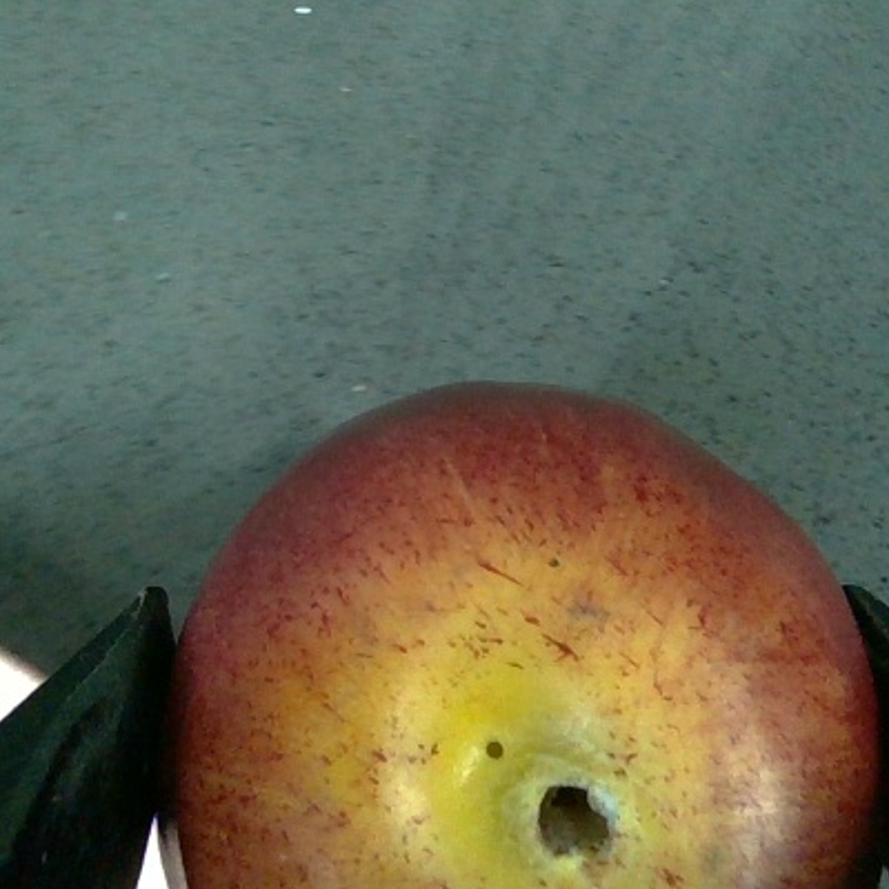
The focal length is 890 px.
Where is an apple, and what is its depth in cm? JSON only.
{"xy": [525, 685], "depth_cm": 7.2}
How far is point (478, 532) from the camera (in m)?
0.076
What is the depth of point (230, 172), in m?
0.296
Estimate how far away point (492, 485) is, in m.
0.078
